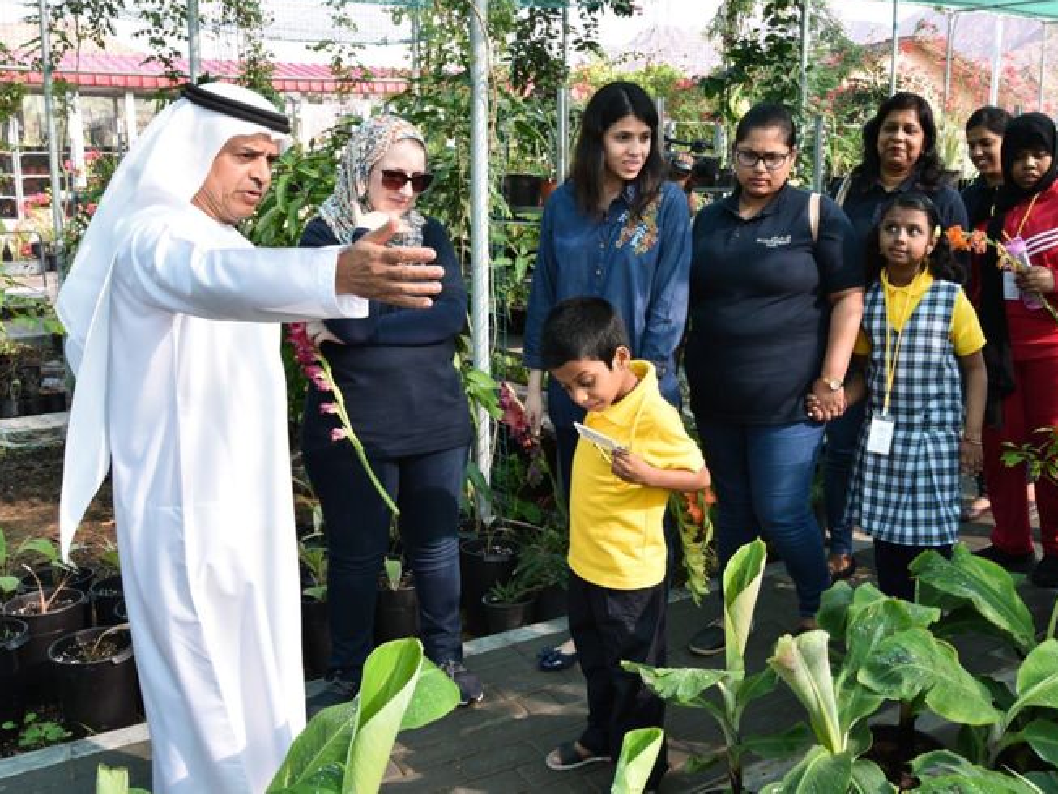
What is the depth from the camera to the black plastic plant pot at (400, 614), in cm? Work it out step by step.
Edge pixels: (384, 586), (384, 642)
Real size parallel to the image plane ≈ 18.2 cm
Apparent size = 642 − 586 = 56 px
Focal length ≈ 1040 px
Depth = focal length × real size / apparent size = 1040 × 18.2 / 56 = 338.0 cm
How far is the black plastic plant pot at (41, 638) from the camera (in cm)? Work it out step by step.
Edge pixels: (49, 588), (49, 698)
Real size parallel to the image plane ≈ 34.0 cm
Apparent size = 698 − 588 = 110 px
Depth = focal length × real size / apparent size = 1040 × 34.0 / 110 = 321.5 cm
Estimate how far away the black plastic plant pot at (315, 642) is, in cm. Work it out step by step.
Edge pixels: (313, 596), (317, 678)
Real size parallel to the image plane ≈ 26.1 cm
Apparent size = √((317 − 313)² + (678 − 596)²) = 82 px
Depth = focal length × real size / apparent size = 1040 × 26.1 / 82 = 331.0 cm
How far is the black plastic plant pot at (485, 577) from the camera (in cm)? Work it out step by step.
Edge pixels: (481, 536), (486, 634)
Real size parallel to the image plane ≈ 34.5 cm
Apparent size = √((486 − 481)² + (634 − 536)²) = 98 px
Depth = focal length × real size / apparent size = 1040 × 34.5 / 98 = 366.1 cm
